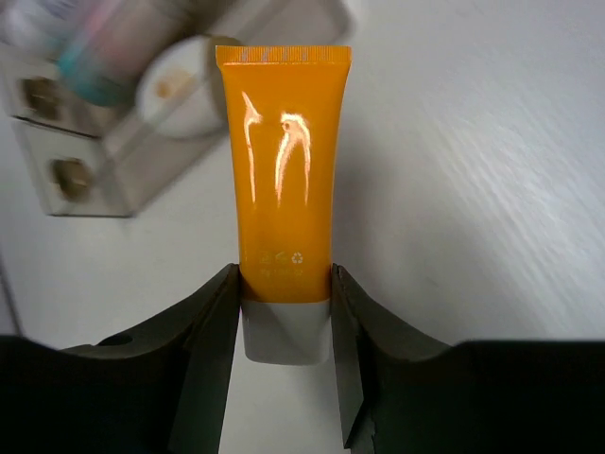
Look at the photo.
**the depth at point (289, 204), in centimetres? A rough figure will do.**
About 13 cm

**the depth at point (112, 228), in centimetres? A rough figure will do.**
About 31 cm

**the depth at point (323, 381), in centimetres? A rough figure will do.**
About 23 cm

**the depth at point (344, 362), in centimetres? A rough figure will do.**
About 9 cm

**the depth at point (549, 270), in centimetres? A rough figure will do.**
About 18 cm

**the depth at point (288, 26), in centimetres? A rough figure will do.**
About 24 cm

